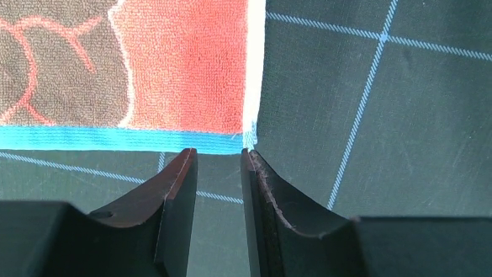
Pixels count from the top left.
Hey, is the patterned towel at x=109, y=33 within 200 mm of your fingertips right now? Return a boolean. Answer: true
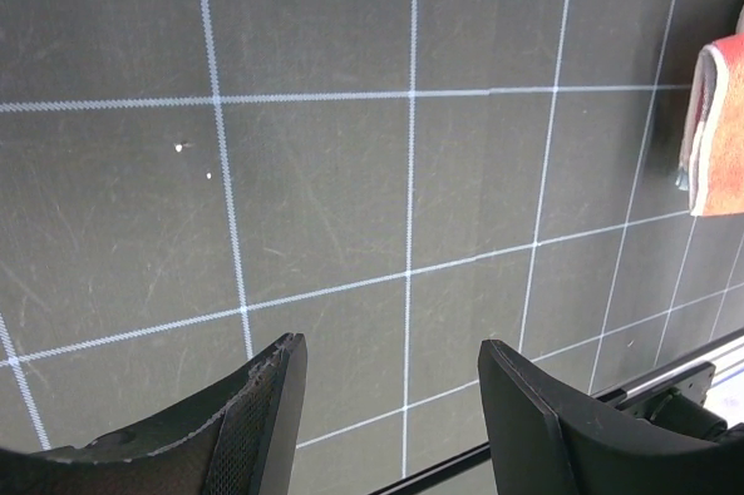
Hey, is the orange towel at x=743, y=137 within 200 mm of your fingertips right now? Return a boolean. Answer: false
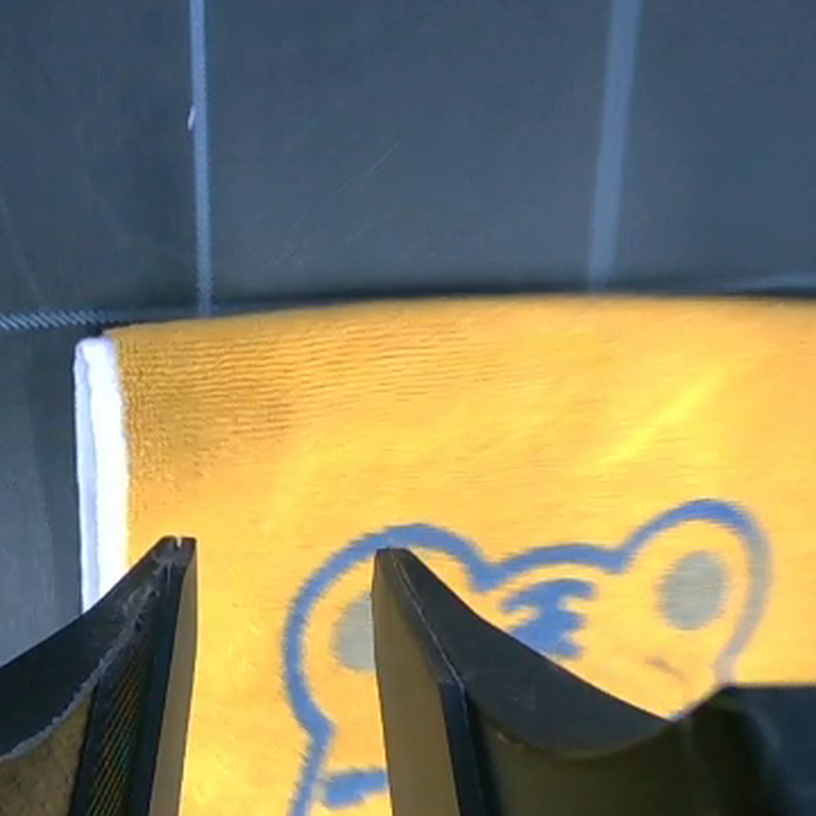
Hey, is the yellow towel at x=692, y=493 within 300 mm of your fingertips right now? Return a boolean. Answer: true
